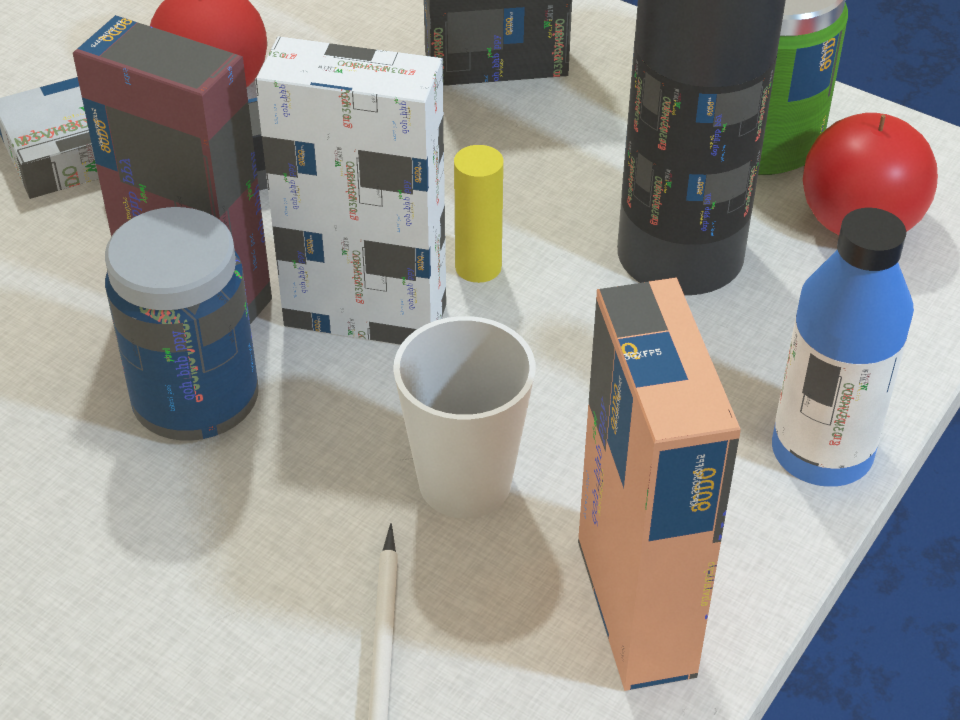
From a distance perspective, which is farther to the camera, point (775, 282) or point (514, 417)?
point (775, 282)

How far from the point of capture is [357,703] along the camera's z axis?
2.571 ft

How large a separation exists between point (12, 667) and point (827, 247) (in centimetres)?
52.3

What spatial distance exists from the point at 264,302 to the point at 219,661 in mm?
240

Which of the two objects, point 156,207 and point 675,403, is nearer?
point 675,403

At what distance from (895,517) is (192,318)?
4.426ft

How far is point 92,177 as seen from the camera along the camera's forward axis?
1.040 m

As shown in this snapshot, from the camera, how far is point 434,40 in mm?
1083

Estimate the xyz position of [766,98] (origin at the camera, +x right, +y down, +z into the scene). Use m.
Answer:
(0.153, -0.140, 0.893)

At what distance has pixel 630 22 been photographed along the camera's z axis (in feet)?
3.809

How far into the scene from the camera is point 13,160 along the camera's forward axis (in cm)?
104.6

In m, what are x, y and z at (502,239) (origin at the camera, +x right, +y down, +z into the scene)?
(0.014, -0.072, 1.006)

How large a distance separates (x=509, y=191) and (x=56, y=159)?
0.277 meters

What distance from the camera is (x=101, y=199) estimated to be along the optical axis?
1031 millimetres

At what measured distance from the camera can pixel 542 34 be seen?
109.0 centimetres

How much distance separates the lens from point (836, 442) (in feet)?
2.786

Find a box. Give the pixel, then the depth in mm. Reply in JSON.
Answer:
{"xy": [174, 135], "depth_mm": 853}

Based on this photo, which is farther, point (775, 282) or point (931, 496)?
point (931, 496)
